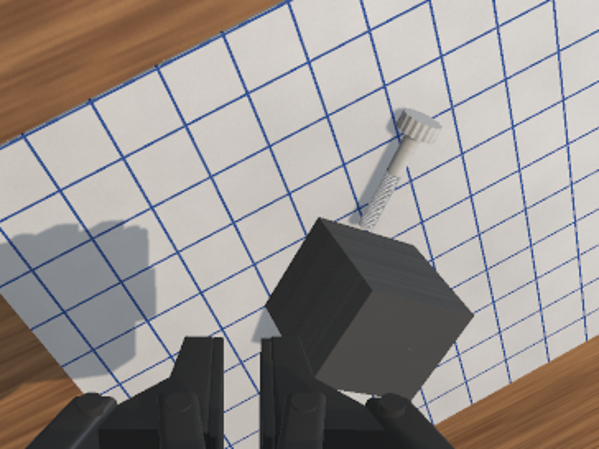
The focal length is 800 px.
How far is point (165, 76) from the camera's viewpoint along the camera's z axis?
23.3 cm

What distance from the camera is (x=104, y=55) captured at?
224 millimetres

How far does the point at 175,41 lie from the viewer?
0.230 metres

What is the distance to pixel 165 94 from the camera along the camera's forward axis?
23.6cm

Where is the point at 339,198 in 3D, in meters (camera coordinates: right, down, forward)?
(0.014, -0.009, 0.286)

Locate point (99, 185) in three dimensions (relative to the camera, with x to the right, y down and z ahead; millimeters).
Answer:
(-62, -12, 245)

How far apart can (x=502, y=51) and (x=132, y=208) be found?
136 millimetres

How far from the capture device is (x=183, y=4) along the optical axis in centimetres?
22.4

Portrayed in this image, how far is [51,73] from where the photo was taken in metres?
0.220

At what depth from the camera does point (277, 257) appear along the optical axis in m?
0.290

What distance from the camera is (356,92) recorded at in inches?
10.35

